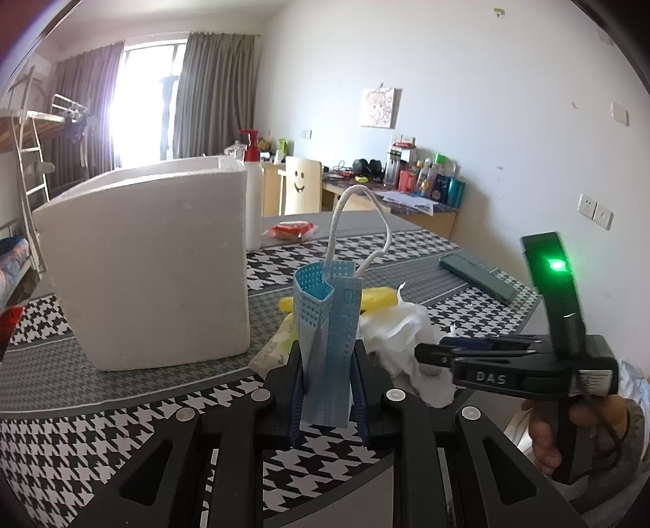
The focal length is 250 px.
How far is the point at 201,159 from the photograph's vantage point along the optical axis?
0.242 meters

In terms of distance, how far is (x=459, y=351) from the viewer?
164 millimetres

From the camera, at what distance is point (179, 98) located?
7.502 ft

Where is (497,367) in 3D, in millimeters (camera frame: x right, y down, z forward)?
(101, 50, 118)

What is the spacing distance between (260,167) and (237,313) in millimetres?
262

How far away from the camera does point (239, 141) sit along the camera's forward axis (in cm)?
309.7

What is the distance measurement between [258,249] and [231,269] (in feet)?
0.812

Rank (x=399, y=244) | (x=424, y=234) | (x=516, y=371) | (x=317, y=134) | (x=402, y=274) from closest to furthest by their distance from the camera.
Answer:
1. (x=516, y=371)
2. (x=402, y=274)
3. (x=399, y=244)
4. (x=424, y=234)
5. (x=317, y=134)

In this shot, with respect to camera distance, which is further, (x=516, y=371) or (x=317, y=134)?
(x=317, y=134)

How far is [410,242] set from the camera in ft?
1.765

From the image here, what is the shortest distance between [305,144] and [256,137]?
2.140m

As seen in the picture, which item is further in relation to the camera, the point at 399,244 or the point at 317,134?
the point at 317,134

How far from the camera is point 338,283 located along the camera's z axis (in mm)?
89

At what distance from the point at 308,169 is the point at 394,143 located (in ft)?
1.864

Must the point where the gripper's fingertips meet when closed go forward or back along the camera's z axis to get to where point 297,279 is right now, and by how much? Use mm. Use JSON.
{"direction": "back", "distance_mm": 41}

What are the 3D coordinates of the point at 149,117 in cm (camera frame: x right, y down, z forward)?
(-250.0, -231.9, 225.5)

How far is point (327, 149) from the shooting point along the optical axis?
190.8cm

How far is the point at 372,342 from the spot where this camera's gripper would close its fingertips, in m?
0.085

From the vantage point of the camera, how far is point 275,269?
1.182 ft

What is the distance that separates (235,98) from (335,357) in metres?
4.018

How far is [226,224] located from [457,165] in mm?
1336

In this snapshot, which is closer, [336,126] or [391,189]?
[391,189]

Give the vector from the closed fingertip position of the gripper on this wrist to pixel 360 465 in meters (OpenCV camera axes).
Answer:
(0.024, 0.094, 0.010)

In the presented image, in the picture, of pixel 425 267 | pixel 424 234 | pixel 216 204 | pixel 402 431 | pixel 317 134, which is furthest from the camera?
pixel 317 134

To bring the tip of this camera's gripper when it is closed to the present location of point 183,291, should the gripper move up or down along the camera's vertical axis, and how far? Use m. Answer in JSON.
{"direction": "up", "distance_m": 0.029}

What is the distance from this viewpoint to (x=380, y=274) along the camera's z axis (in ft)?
1.268

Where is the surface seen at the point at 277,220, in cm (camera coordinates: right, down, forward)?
(-11.3, -14.3, 55.1)
